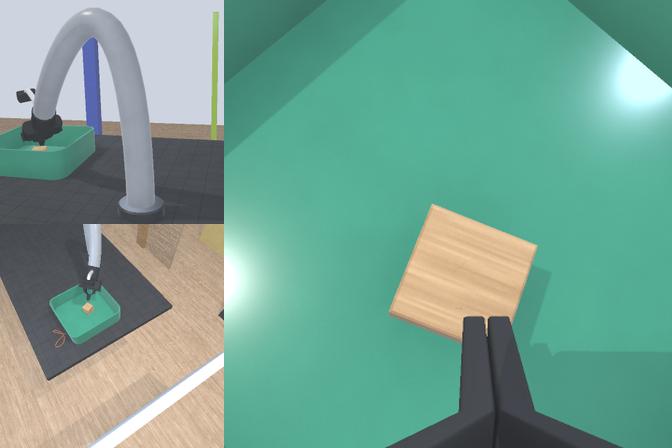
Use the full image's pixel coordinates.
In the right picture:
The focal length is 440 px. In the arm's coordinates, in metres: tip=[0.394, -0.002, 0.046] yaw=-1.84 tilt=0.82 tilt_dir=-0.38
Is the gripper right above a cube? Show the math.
Cube: pixel (461, 274)
Spot straight below the gripper: (453, 341)
Offset right in the picture ≈ -0.003 m
Offset up in the picture ≈ 0.022 m
Picture right, in the arm's axes = (cos(yaw), sin(yaw)) = (cos(-1.84), sin(-1.84)) = (-0.266, -0.964)
Picture up, in the arm's axes = (-sin(yaw), cos(yaw)) = (0.964, -0.266)
Move = offset right × picture right + offset up × picture up = -0.003 × (-0.266, -0.964) + 0.022 × (0.964, -0.266) = (0.022, -0.003) m
New position = tip + move = (0.394, -0.002) + (0.022, -0.003) = (0.416, -0.005) m
Length of the move = √(0.022² + (-0.003)²) = 0.022 m
Lined up (within 0.02 m)? 0.022 ≥ 0.02, so no
